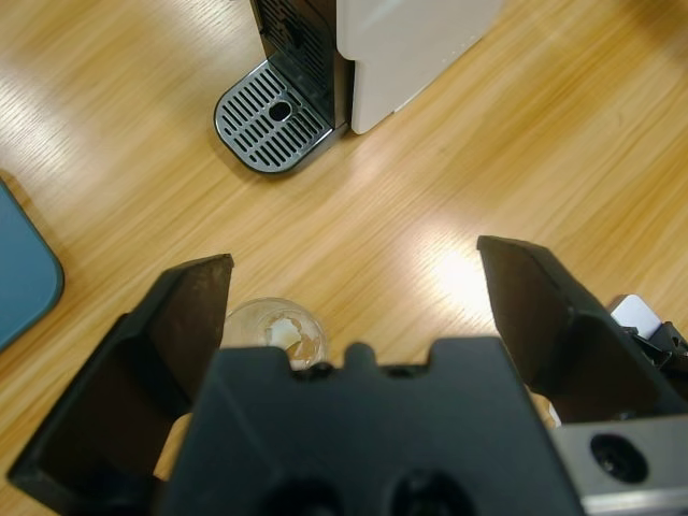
**Tell me the width of the drip tray near (266, 123) in the real world.**
~8.2 centimetres

